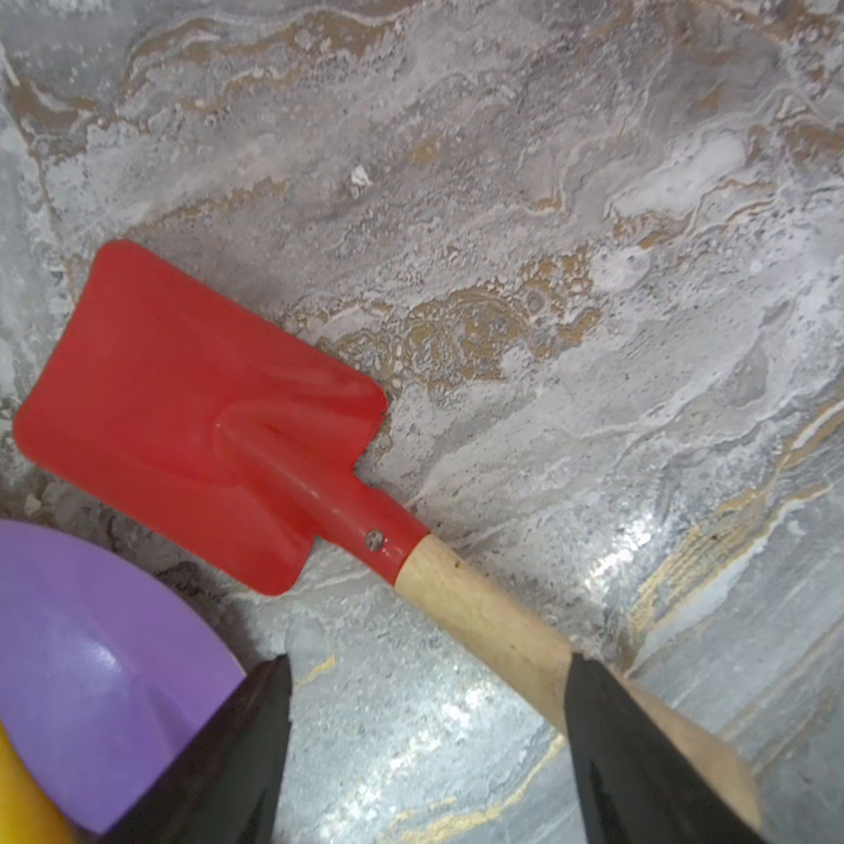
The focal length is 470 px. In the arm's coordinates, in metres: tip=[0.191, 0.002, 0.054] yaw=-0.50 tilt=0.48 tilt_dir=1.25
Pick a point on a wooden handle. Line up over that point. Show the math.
Wooden handle: at (518, 646)
Going straight down, the gripper lands at: (445, 625)
Offset right in the image ≈ 0.019 m
Offset up in the image ≈ -0.001 m
Image right, in the arm's axes = (cos(yaw), sin(yaw)) = (cos(-0.50), sin(-0.50)) = (0.878, -0.479)
Image up, in the arm's axes = (-sin(yaw), cos(yaw)) = (0.479, 0.878)
Move = offset right × image right + offset up × image up = 0.019 × (0.878, -0.479) + (-0.001) × (0.479, 0.878) = (0.016, -0.010) m
New position = tip + move = (0.191, 0.002) + (0.016, -0.010) = (0.207, -0.008) m
Length of the move = √(0.016² + (-0.010)²) = 0.019 m
Lined up already (within 0.02 m)? 0.019 < 0.02, so yes
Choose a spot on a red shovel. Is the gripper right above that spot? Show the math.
Red shovel: at (186, 411)
Going straight down, the gripper lands at: (445, 625)
Offset right in the image ≈ -0.078 m
Offset up in the image ≈ 0.052 m
Image right, in the arm's axes = (cos(yaw), sin(yaw)) = (cos(-0.50), sin(-0.50)) = (0.878, -0.479)
Image up, in the arm's axes = (-sin(yaw), cos(yaw)) = (0.479, 0.878)
Move = offset right × image right + offset up × image up = -0.078 × (0.878, -0.479) + 0.052 × (0.479, 0.878) = (-0.044, 0.083) m
New position = tip + move = (0.191, 0.002) + (-0.044, 0.083) = (0.147, 0.085) m
Length of the move = √((-0.044)² + 0.083²) = 0.094 m
Lined up (within 0.02 m)? 0.094 ≥ 0.02, so no
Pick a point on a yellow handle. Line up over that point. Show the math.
Yellow handle: at (7, 813)
Going straight down, the gripper lands at: (445, 625)
Offset right in the image ≈ -0.129 m
Offset up in the image ≈ -0.060 m
Image right, in the arm's axes = (cos(yaw), sin(yaw)) = (cos(-0.50), sin(-0.50)) = (0.878, -0.479)
Image up, in the arm's axes = (-sin(yaw), cos(yaw)) = (0.479, 0.878)
Move = offset right × image right + offset up × image up = -0.129 × (0.878, -0.479) + (-0.060) × (0.479, 0.878) = (-0.142, 0.009) m
New position = tip + move = (0.191, 0.002) + (-0.142, 0.009) = (0.049, 0.011) m
Length of the move = √((-0.142)² + 0.009²) = 0.142 m
Lined up already (within 0.02 m)? 0.142 ≥ 0.02, so no
